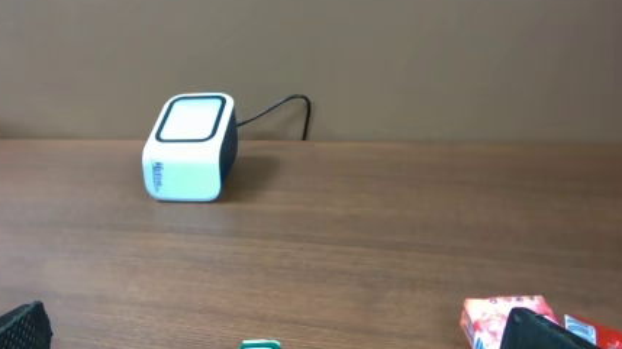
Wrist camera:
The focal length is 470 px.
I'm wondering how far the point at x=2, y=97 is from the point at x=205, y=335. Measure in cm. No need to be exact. roughly 59 centimeters
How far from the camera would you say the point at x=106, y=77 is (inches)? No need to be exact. The depth is 26 inches.
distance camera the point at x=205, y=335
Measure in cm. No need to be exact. About 34 centimeters.
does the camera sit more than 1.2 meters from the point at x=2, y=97 no
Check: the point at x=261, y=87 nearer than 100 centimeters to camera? yes
